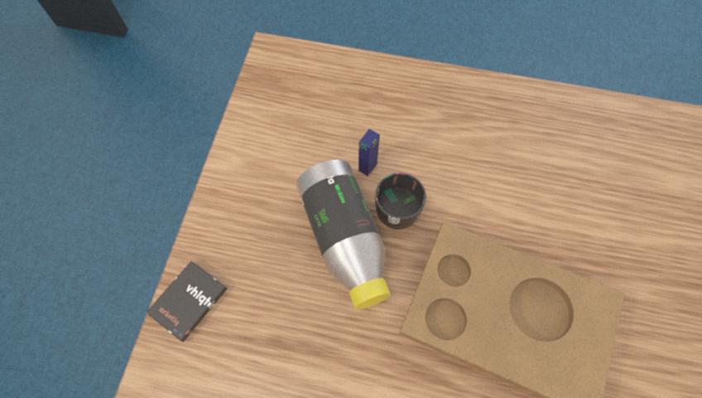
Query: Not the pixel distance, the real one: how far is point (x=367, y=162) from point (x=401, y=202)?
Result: 4.7 centimetres
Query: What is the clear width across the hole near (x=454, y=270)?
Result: 2.8 centimetres
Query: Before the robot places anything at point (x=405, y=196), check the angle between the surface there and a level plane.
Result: 0°
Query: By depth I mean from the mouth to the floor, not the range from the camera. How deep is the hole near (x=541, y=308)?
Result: 1.0 centimetres
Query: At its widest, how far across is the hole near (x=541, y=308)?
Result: 5.1 centimetres
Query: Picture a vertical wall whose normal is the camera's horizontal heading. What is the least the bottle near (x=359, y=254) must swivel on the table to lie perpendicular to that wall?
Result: 20°
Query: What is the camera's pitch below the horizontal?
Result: 66°
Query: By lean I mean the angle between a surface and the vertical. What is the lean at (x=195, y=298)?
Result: 90°
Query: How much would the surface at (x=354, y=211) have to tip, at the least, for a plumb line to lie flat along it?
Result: 66°
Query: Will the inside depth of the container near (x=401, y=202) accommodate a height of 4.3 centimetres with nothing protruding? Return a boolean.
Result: false
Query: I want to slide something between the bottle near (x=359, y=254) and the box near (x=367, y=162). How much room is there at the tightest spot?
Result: 1.2 centimetres
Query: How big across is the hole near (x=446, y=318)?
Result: 3.3 centimetres
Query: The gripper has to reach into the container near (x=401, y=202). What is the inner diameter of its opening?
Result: 4.0 centimetres
